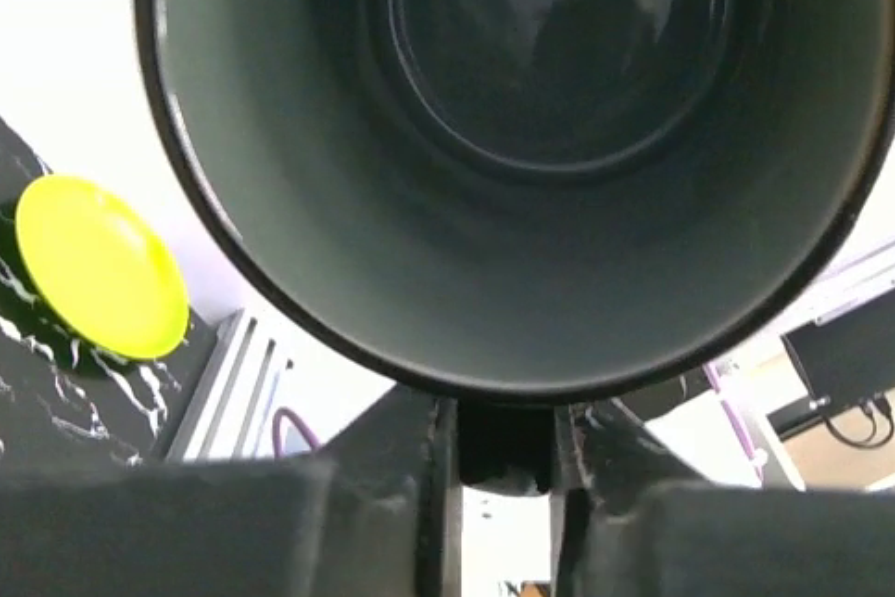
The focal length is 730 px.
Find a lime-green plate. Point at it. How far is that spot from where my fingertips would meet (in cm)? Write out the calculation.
Where the fingertips would meet: at (510, 351), depth ≈ 14.9 cm
Lime-green plate: at (102, 269), depth ≈ 53.5 cm
Ahead = object depth − fingertip depth = 53.5 − 14.9 = 38.6 cm
Right of the fingertips ≈ -30.9 cm
Down from the fingertips ≈ -1.0 cm
Straight-line distance = √(ahead² + right² + down²) = √(38.6² + (-30.9)² + (-1.0)²) = 49.5 cm
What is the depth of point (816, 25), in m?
0.095
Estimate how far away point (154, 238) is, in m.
0.598
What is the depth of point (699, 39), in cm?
11.9
